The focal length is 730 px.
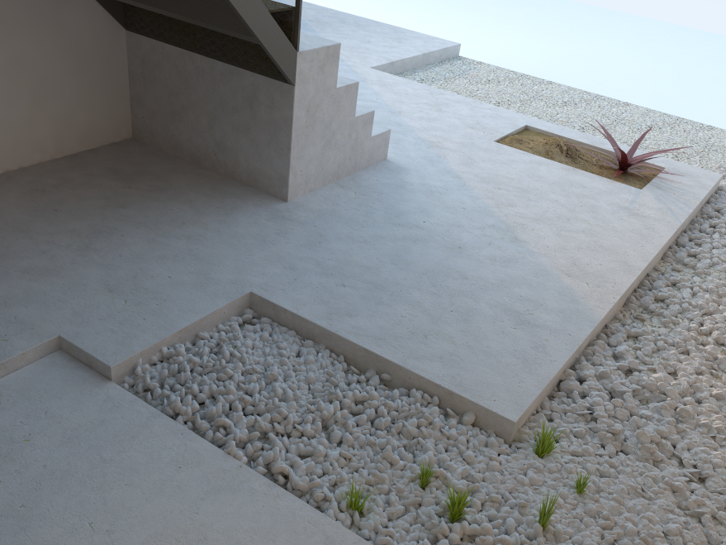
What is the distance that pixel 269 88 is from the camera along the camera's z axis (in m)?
3.57

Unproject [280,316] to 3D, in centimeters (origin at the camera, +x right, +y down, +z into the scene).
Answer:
(-33, 18, 293)

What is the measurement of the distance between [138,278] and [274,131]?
1094mm

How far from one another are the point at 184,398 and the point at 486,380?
1075mm

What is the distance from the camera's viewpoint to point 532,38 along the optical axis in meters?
12.1

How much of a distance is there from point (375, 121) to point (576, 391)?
2848mm

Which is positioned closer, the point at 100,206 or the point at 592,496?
the point at 592,496

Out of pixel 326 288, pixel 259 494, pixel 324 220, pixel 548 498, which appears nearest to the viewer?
pixel 259 494

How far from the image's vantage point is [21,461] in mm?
2110

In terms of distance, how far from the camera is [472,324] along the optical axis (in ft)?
9.69

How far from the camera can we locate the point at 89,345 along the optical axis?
2539 millimetres

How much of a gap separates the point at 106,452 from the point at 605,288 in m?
2.28

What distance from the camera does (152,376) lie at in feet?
8.44

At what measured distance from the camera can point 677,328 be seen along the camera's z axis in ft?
10.8

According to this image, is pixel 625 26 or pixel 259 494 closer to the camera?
pixel 259 494

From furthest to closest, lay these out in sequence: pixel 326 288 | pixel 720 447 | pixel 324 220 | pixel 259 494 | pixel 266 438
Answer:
pixel 324 220
pixel 326 288
pixel 720 447
pixel 266 438
pixel 259 494

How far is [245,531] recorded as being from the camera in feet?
6.49

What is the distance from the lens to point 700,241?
419cm

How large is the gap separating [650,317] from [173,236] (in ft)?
7.30

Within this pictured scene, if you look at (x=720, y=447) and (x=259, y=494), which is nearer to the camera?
(x=259, y=494)

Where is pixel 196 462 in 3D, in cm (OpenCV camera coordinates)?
(-51, 58, 219)

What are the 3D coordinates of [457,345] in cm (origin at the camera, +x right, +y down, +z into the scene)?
(36, 28, 281)

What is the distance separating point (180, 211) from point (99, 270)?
648 millimetres
